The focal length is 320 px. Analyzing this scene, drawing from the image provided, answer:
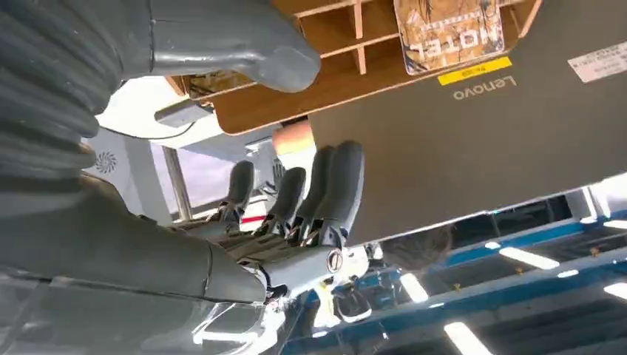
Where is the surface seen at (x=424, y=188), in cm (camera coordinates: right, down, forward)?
(10.1, 0.8, 29.3)

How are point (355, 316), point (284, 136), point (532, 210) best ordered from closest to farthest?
1. point (284, 136)
2. point (355, 316)
3. point (532, 210)

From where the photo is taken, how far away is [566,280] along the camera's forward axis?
139.95 inches

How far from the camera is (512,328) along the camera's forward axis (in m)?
3.245

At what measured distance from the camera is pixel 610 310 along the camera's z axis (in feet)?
9.967

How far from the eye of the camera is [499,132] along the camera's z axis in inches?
11.66

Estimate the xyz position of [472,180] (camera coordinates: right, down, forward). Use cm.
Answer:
(14.1, 0.0, 28.5)

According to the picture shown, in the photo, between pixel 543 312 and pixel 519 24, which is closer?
pixel 519 24

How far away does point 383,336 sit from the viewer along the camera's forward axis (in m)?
3.675

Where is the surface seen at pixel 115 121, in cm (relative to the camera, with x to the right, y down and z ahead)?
(-31.4, -9.2, 50.2)

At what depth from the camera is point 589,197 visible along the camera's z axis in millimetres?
4650

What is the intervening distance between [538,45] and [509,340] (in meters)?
3.677

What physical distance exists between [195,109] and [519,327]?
389.6cm

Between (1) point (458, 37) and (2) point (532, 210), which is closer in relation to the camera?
(1) point (458, 37)

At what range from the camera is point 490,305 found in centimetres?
367.9

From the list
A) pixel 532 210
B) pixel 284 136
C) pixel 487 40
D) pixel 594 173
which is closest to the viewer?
pixel 487 40

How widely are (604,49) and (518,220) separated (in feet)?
18.503

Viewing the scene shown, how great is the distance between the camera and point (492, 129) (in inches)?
11.78

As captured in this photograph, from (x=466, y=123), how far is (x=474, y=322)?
3.932 meters

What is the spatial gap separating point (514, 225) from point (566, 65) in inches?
221.92

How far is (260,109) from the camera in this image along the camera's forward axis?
21.4 centimetres

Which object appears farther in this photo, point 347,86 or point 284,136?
point 284,136

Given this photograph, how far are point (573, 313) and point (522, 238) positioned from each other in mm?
1877
